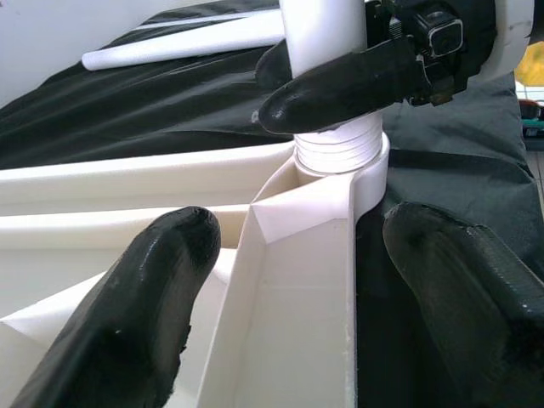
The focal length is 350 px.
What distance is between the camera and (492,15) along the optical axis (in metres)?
0.133

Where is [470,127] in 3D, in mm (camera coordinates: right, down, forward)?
(149, -60, 264)

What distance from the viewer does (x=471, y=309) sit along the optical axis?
0.066m

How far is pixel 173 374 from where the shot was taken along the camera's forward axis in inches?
2.75

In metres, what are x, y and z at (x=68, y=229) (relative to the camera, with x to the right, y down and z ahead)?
(-0.135, 0.016, 0.225)

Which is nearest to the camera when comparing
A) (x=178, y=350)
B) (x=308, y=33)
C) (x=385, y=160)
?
(x=178, y=350)

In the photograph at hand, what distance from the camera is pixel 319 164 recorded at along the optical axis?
7.74 inches

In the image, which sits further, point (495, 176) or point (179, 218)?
point (495, 176)

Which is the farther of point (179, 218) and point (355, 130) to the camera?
point (355, 130)

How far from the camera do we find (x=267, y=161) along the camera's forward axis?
0.776 feet

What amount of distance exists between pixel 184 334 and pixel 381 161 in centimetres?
15.6

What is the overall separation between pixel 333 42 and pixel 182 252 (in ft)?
0.384

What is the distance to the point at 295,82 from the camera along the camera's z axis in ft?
0.495

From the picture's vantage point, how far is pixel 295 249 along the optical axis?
0.198 m

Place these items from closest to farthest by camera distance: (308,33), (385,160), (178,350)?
(178,350)
(308,33)
(385,160)

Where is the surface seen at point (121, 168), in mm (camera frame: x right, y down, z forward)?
(-115, -27, 257)

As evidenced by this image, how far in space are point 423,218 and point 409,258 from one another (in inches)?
0.49

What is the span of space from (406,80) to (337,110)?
1.19 inches

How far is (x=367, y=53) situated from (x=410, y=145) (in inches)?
5.50

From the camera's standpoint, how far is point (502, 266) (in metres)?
0.063

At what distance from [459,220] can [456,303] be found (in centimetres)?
1.8

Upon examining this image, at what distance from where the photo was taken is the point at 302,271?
7.34 inches

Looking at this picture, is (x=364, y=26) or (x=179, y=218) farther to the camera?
(x=364, y=26)
